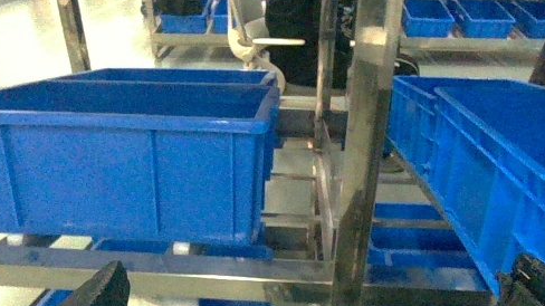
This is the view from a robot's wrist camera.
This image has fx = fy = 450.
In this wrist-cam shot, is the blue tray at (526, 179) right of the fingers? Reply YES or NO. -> YES
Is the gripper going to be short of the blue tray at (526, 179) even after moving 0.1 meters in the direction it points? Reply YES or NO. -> YES
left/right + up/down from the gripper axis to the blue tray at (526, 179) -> right by 0.237 meters, down by 0.156 meters
